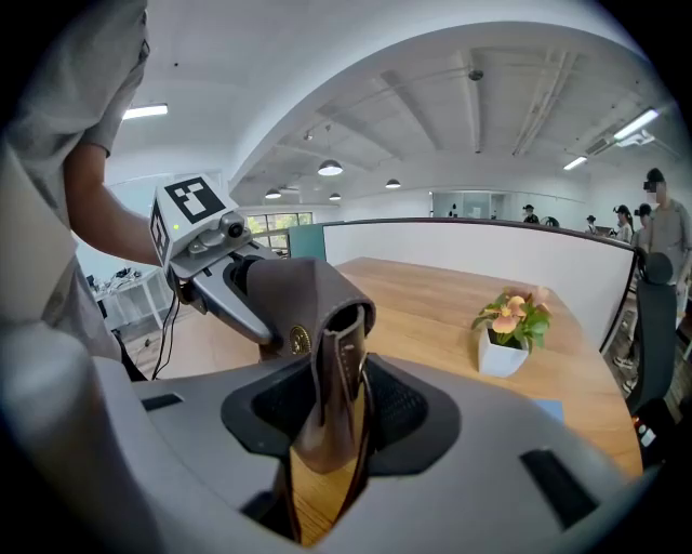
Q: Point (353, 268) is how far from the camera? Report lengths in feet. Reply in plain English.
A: Somewhere near 2.7 feet.
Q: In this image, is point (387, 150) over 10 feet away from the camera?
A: Yes.
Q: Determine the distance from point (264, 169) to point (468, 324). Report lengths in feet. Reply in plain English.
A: About 21.4 feet, straight-line.
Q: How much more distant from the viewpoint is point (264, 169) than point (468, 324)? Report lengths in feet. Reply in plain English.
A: I'd say 14.3 feet.
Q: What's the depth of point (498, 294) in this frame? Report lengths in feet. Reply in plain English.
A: Its depth is about 1.5 feet.
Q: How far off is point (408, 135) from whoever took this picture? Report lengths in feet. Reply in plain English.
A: Roughly 12.9 feet.
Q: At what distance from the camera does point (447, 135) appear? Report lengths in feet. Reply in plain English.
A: Point (447, 135) sits about 12.0 feet away.
